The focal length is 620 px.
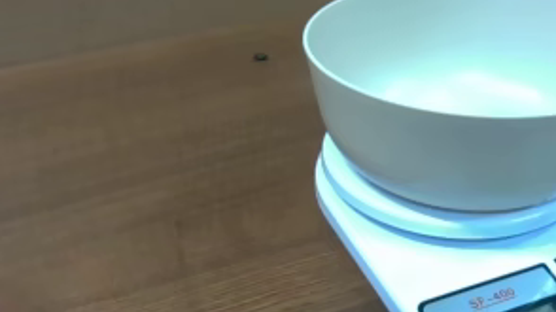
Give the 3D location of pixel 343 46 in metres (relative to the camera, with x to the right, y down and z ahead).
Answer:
(0.036, -0.060, 0.345)

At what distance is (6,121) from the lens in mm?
470

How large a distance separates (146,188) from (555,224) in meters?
0.237

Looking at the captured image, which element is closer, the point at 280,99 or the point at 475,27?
the point at 475,27

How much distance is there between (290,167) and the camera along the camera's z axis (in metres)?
0.394

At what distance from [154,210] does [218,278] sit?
7.4cm

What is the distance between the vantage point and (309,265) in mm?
319

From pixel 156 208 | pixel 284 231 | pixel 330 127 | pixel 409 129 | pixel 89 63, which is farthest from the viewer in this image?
pixel 89 63

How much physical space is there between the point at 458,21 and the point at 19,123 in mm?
321

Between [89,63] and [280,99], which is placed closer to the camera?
[280,99]

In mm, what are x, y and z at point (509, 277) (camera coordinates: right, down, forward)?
(105, 55, 270)

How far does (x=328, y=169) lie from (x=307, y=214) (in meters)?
0.037

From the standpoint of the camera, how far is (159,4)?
584 millimetres

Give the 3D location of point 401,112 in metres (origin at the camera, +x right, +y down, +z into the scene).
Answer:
(0.050, -0.017, 0.246)

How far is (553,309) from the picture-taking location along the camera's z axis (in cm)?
25.7

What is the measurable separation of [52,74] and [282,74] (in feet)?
0.650

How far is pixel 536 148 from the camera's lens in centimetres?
23.9

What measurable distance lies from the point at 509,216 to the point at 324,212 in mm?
102

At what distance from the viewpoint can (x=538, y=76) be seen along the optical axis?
0.355 metres

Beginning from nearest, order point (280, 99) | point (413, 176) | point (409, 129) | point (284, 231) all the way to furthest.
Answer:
1. point (409, 129)
2. point (413, 176)
3. point (284, 231)
4. point (280, 99)

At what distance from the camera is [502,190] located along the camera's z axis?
0.848 feet

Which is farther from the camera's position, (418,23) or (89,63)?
(89,63)

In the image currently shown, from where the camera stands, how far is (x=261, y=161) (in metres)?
0.403
